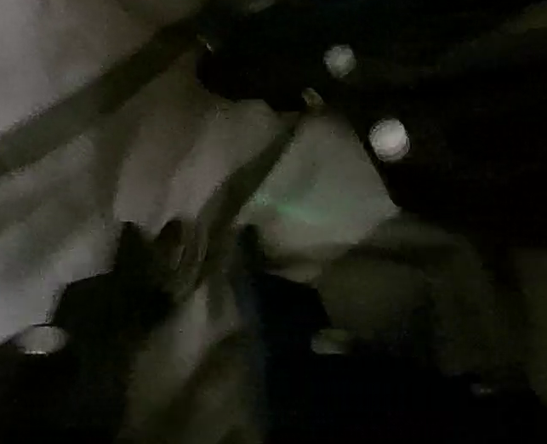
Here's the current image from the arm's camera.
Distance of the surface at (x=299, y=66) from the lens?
12cm
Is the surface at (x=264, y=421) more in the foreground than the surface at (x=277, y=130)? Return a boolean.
true
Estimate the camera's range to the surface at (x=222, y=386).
11cm
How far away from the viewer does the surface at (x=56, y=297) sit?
11cm
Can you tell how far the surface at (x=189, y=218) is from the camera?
12cm
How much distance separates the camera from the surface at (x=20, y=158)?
10cm
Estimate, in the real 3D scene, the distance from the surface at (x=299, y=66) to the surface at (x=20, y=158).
7cm
